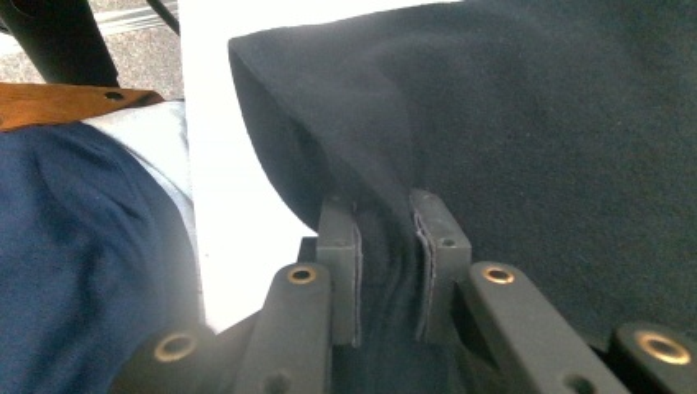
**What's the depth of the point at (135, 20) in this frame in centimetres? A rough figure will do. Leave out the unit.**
113

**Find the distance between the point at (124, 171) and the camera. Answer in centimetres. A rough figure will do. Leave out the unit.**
22

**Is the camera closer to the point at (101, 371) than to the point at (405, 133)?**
No

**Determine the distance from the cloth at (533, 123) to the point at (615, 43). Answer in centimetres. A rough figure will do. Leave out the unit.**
5

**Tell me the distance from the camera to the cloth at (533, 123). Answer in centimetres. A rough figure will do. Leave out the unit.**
13

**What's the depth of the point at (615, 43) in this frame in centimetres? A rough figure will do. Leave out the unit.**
13

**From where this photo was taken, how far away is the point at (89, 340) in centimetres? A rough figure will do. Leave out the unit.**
16

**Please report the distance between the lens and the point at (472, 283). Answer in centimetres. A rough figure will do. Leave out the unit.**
7

